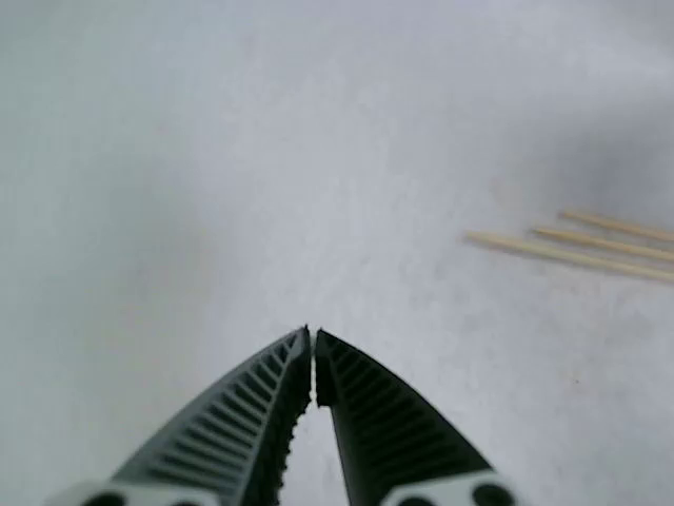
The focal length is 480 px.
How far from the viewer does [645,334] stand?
0.805 feet

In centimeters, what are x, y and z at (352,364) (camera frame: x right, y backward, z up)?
(0.6, -11.6, -2.8)

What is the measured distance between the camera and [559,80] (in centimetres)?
26.5

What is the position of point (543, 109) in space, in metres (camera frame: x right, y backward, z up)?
(0.120, -0.265, 0.076)

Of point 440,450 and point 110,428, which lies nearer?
point 440,450

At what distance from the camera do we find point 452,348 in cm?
26.0

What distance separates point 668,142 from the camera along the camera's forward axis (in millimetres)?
252

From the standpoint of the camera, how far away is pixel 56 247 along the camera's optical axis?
310 millimetres

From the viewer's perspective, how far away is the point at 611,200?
0.255m

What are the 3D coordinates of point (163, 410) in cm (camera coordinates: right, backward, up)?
(-9.7, -28.6, -9.7)

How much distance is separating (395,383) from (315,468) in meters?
0.180

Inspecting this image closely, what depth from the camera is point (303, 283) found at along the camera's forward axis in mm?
277

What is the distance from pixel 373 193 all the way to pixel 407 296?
0.062 meters

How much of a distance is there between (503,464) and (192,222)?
220mm

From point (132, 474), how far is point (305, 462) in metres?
0.198

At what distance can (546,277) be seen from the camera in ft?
0.841

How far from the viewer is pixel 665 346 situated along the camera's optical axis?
243mm

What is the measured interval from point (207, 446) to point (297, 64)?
0.822ft

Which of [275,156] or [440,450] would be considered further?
[275,156]

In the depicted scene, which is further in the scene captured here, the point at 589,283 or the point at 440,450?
the point at 589,283

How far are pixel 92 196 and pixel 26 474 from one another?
178mm
